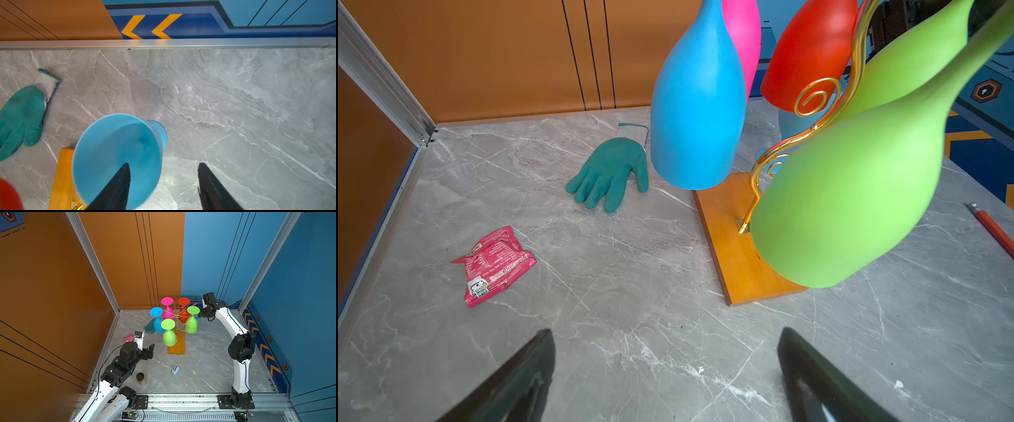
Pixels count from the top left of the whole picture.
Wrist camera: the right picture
approach-axis distance from the jaw tips to the pink packet at 494,262 ... 7.9 inches
the teal glove at 610,173 forward offset from the fingertips along the gripper's pointing direction ... 13.7 inches
the pink packet at 494,262 horizontal side vs hand ... left
left/right shift for the teal glove at 610,173 ... left by 3.9 inches
